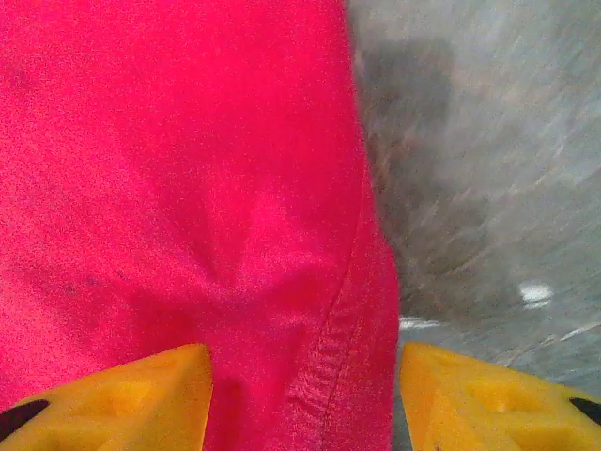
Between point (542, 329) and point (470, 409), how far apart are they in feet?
0.169

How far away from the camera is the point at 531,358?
101 mm

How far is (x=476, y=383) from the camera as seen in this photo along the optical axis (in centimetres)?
7.0

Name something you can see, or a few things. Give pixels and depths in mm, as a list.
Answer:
- t-shirt (188, 169): 103 mm

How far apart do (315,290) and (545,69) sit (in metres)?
0.077

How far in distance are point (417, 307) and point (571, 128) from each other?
0.057m

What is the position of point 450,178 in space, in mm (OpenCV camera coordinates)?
(36, -11, 90)

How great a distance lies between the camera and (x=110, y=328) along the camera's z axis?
12.6 cm

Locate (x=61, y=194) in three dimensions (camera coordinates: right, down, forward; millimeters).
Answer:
(-76, -9, 114)

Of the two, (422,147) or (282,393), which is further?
(282,393)

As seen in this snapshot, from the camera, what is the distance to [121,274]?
0.118 meters

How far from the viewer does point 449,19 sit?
80 mm

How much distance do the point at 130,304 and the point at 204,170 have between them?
0.055 metres

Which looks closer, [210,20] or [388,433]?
[210,20]

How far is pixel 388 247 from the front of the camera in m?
0.099

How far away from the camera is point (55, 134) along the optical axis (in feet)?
0.357

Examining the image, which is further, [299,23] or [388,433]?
[388,433]

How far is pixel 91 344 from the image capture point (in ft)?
0.424
